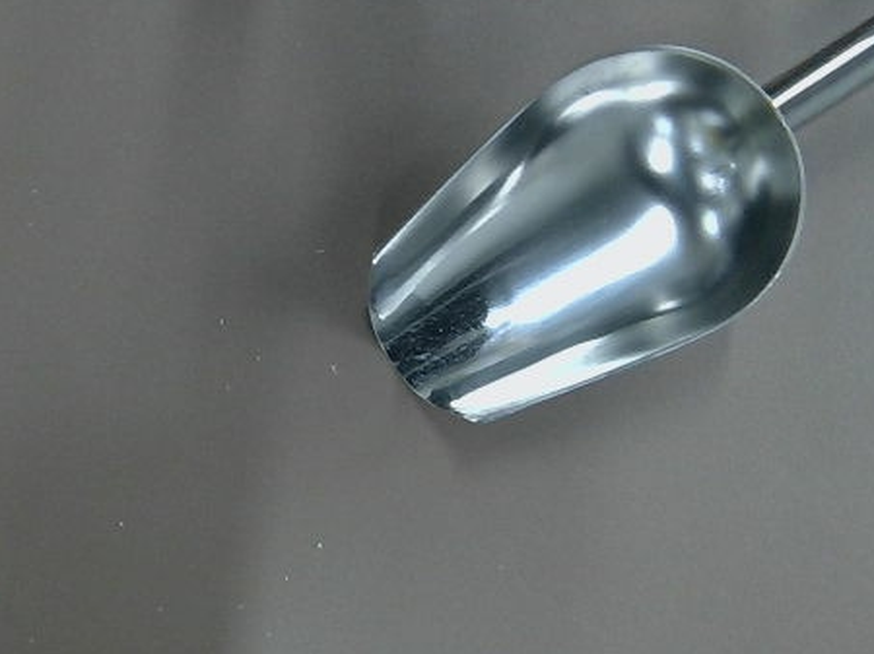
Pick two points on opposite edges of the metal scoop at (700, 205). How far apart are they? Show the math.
Physical size ≈ 9.0 cm
Endpoints: (637, 50), (742, 309)
Size in the image = sqrt((742 - 637)^2 + (309 - 50)^2) = 279 px
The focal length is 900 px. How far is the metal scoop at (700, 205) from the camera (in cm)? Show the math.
Distance from the camera = focal length * physical size / size in the image = 900 * 9.0 / 279 = 29.0 cm
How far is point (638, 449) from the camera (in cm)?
32.0
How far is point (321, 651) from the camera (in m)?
0.312
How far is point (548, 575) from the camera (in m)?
0.316
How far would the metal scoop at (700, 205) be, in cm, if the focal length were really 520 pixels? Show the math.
Distance from the camera = focal length * physical size / size in the image = 520 * 9.0 / 279 = 16.8 cm
